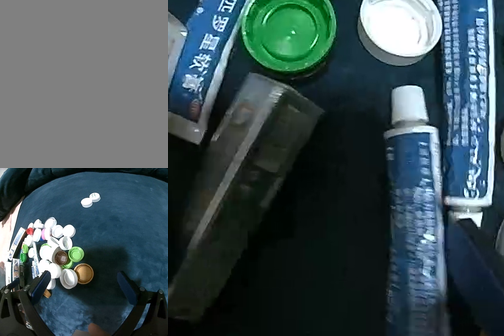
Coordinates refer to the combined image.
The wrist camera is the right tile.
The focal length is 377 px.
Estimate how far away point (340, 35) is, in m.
0.132
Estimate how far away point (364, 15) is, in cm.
12.5
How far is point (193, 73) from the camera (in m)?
0.120
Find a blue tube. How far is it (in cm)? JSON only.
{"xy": [414, 249], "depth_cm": 10.9}
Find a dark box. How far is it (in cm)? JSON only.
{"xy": [241, 193], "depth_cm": 10.5}
